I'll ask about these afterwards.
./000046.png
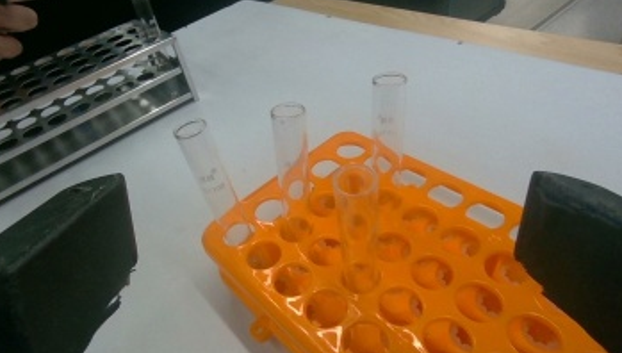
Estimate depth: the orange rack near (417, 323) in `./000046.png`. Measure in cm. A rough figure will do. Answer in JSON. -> {"result_cm": 16}
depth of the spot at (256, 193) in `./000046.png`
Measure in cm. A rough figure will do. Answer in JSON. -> {"result_cm": 23}
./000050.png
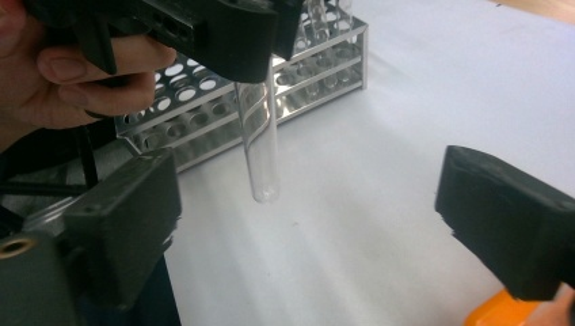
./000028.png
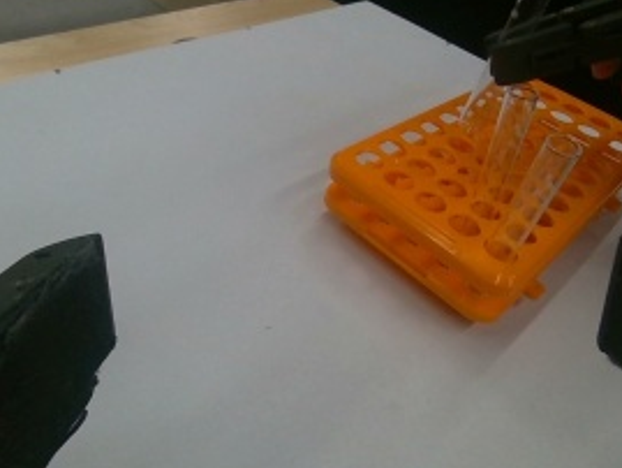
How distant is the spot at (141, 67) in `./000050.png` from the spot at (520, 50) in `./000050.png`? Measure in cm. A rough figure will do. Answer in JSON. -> {"result_cm": 38}
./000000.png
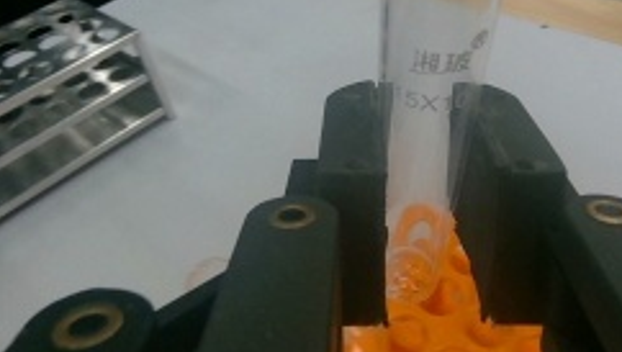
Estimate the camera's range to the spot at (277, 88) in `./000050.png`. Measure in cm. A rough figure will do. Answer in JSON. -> {"result_cm": 29}
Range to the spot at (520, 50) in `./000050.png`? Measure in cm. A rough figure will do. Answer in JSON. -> {"result_cm": 32}
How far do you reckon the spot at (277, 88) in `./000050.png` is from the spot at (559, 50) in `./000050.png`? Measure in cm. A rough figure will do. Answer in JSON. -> {"result_cm": 30}
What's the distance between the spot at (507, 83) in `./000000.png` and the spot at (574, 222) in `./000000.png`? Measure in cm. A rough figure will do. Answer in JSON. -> {"result_cm": 34}
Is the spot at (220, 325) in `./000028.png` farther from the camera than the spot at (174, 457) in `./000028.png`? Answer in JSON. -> {"result": true}
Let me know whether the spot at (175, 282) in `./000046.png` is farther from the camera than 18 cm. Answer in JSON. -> {"result": true}
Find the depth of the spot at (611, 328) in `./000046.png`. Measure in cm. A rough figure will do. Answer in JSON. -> {"result_cm": 7}
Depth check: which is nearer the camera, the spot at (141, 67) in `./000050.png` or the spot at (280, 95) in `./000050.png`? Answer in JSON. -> {"result": "spot at (141, 67) in `./000050.png`"}
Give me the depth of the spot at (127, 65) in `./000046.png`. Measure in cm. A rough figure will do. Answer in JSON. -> {"result_cm": 36}
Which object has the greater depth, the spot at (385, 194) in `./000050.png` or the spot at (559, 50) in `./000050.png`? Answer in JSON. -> {"result": "spot at (559, 50) in `./000050.png`"}
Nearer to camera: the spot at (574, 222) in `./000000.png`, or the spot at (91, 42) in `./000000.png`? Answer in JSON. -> {"result": "spot at (574, 222) in `./000000.png`"}
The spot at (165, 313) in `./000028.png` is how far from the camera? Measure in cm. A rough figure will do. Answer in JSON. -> {"result_cm": 25}
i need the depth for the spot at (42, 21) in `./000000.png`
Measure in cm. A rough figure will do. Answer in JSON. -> {"result_cm": 41}
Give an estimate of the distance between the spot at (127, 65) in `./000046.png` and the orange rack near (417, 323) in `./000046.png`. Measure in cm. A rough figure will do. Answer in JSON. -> {"result_cm": 34}
